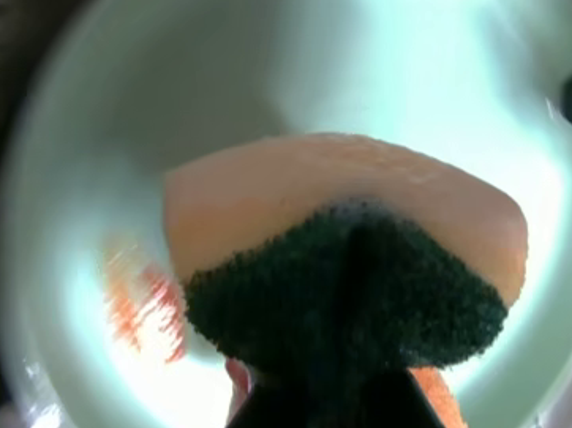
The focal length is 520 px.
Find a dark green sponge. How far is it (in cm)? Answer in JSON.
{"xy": [346, 304], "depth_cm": 7.3}
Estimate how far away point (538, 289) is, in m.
0.191
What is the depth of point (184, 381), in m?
0.141
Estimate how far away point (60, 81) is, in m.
0.117
